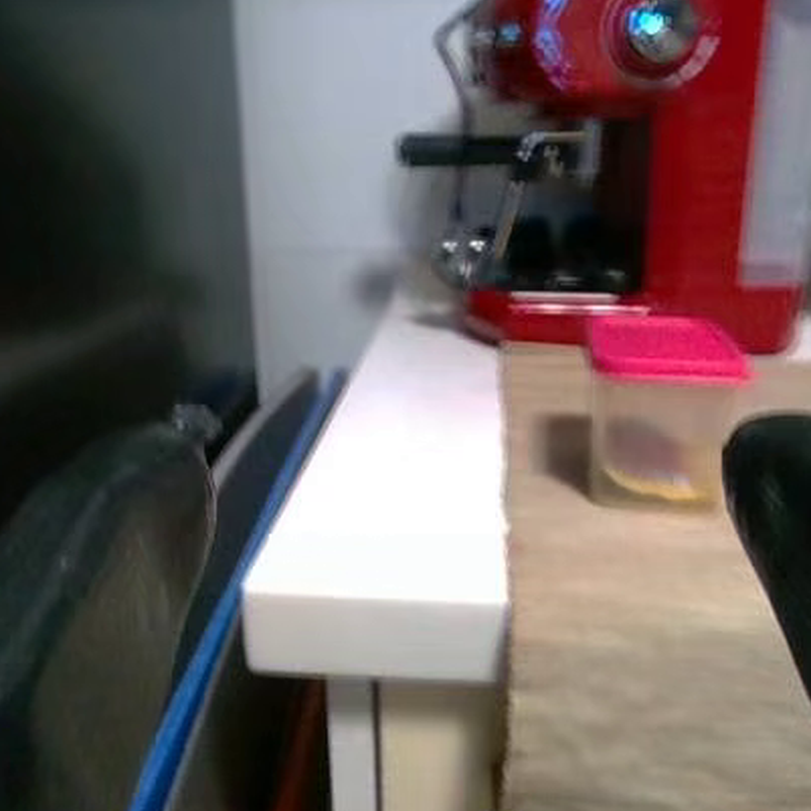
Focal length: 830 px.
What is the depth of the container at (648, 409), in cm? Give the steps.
Actual span: about 5.5 cm
Edges: (593, 409), (733, 409)
Apparent span = 733 - 593 = 140 px
Depth = focal length * actual span / apparent span = 830 * 5.5 / 140 = 32.6 cm
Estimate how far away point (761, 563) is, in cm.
9.6
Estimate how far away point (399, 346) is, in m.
0.63
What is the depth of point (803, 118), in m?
0.56
